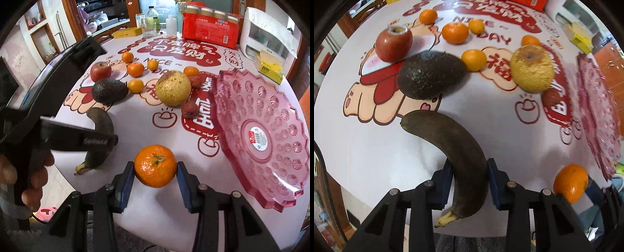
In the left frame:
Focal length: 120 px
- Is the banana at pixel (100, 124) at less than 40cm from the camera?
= Yes
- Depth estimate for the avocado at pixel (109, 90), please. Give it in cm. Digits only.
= 21.4
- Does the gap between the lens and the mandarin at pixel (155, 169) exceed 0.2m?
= No
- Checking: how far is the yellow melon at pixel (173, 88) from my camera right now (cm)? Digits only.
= 18.2
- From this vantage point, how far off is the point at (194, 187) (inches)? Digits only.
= 3.1
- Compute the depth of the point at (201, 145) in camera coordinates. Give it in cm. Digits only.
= 18.3
